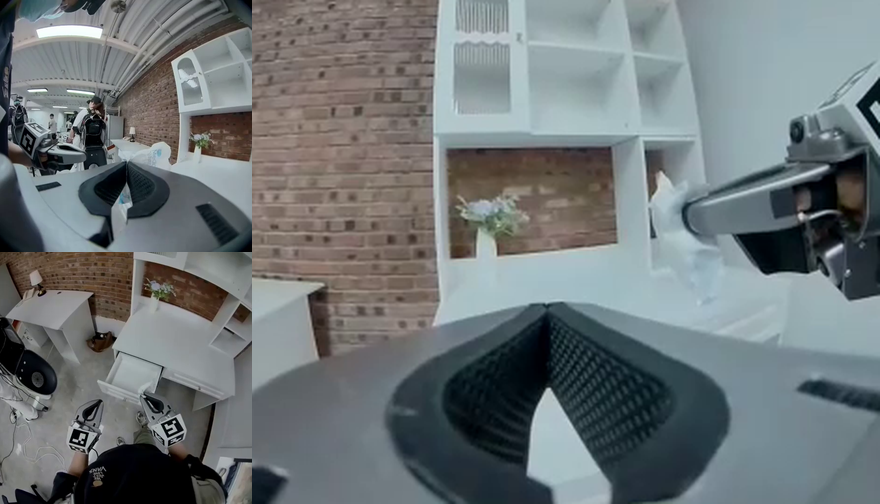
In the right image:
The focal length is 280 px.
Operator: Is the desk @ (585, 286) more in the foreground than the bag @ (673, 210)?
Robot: No.
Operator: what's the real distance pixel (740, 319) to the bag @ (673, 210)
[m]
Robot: Approx. 0.729m.
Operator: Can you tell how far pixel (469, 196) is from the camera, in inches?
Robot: Approx. 43.9in.
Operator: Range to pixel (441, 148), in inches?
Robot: Approx. 32.8in.
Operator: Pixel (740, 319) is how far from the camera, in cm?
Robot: Approx. 77.1cm.
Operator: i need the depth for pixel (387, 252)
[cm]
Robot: Approx. 105.9cm.
